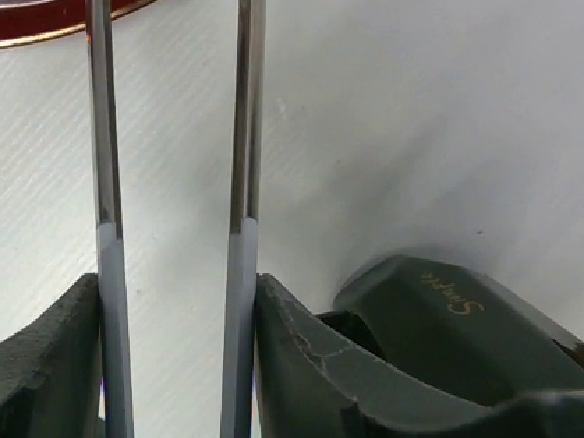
What is the Euclidean distance between the spot at (474, 3) and the spot at (303, 175)? Give it in inches. 3 inches
Which one is closer up, the spot at (466, 95) or the spot at (11, 179)? the spot at (11, 179)
If I drew a straight line from the spot at (11, 179) to the spot at (148, 290), how long would it be? Give it in inches. 3 inches
Range to the spot at (474, 3)? Give it in inches. 9 inches
Find the distance between the spot at (303, 175) and the camera. Give it in inches. 10 inches
Do you think the spot at (148, 290) or the spot at (254, 363) is closer to the camera? the spot at (254, 363)
Please give distance of the spot at (254, 363) from the spot at (466, 95). Give it in inches. 6 inches
